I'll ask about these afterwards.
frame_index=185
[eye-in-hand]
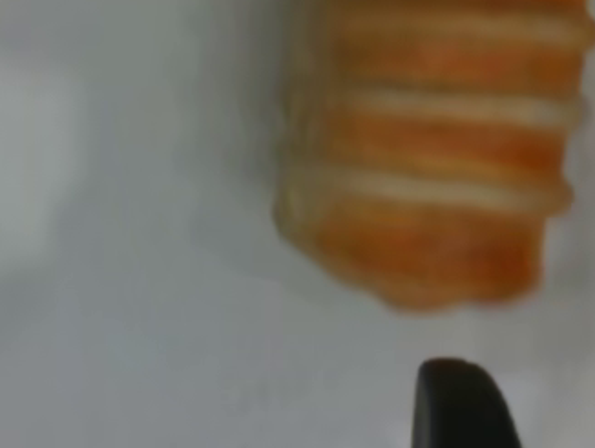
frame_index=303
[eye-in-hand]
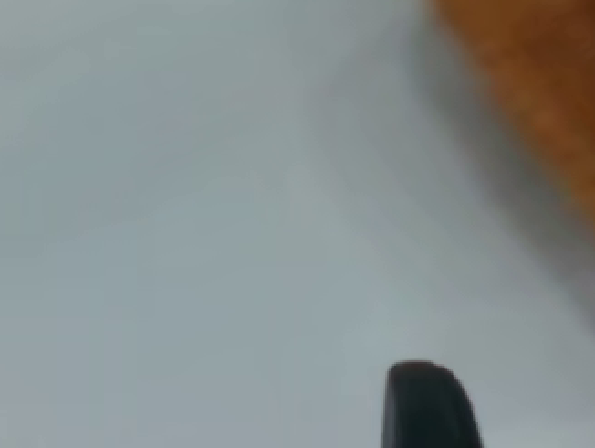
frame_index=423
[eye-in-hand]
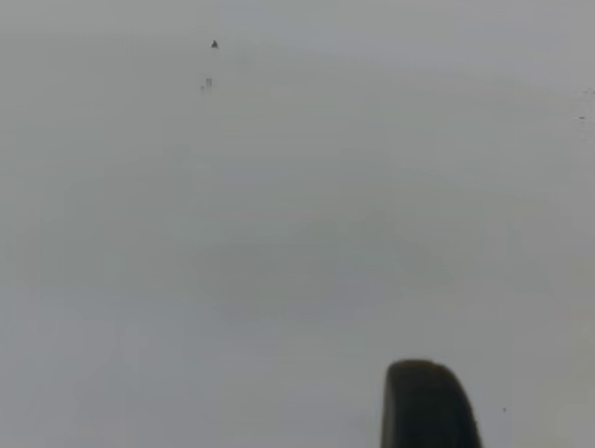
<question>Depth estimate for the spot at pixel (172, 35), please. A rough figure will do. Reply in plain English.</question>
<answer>Its depth is about 503 millimeters.</answer>
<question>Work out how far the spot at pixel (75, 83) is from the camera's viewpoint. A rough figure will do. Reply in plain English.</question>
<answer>492 millimeters from the camera.</answer>
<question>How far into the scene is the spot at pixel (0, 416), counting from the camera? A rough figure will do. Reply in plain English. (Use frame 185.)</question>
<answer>Maybe 242 millimeters.</answer>
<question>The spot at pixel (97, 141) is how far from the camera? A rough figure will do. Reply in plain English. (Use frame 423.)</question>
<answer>479 millimeters, roughly.</answer>
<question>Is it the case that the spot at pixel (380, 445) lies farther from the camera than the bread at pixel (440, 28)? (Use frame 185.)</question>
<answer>yes</answer>
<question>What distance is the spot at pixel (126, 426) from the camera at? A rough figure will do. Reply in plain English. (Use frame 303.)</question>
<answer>529 millimeters or so.</answer>
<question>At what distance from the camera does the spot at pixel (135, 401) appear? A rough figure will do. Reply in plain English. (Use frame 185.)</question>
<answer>Looks like 245 millimeters.</answer>
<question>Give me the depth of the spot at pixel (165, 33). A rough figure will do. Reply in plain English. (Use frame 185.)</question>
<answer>Somewhere near 236 millimeters.</answer>
